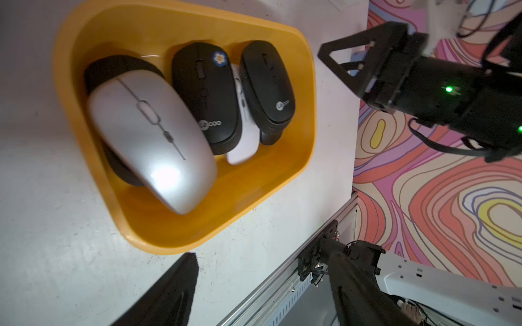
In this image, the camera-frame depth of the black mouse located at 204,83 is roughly 16 centimetres.
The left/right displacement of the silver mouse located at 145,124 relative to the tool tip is 8 centimetres to the left.
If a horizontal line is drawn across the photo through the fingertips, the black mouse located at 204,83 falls above it.
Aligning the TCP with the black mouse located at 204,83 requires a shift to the left.
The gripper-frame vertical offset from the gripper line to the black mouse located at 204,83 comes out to 7 centimetres up.
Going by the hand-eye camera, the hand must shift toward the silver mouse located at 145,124 up.
